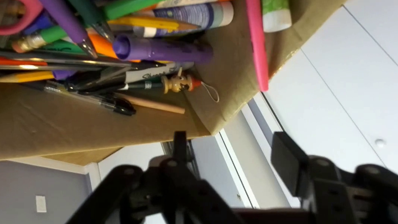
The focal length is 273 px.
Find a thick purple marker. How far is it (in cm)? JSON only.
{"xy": [164, 49], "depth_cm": 22.3}
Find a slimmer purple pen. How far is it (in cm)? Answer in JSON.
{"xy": [58, 14], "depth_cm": 15.8}
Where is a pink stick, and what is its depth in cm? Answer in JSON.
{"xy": [257, 38], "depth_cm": 18.8}
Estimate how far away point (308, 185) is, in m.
0.116
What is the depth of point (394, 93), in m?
1.515
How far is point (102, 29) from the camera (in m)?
0.173
